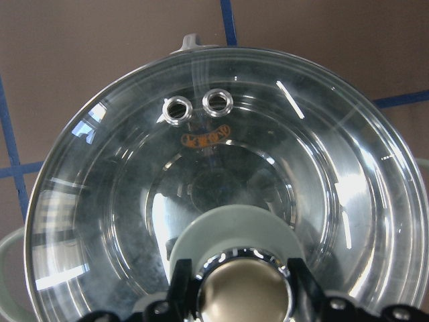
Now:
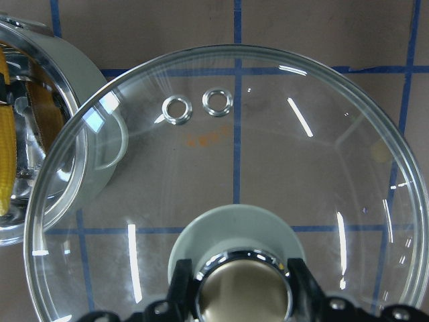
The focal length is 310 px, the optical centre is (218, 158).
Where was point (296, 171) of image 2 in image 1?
out of view
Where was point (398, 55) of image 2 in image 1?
out of view
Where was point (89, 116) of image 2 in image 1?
moved
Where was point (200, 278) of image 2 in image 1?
moved
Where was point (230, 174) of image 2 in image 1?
out of view
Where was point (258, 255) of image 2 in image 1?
moved
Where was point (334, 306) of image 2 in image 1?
on the gripper
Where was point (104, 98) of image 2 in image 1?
moved
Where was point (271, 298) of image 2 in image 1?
moved
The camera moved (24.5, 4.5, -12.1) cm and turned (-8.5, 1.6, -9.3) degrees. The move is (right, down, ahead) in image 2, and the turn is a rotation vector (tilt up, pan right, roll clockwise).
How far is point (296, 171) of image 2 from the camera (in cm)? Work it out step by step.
In image 1: out of view, so can't triangulate
Depth by eye ≈ 45.0 cm
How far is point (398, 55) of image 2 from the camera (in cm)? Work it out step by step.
In image 1: out of view, so can't triangulate
Depth by eye ≈ 42.1 cm
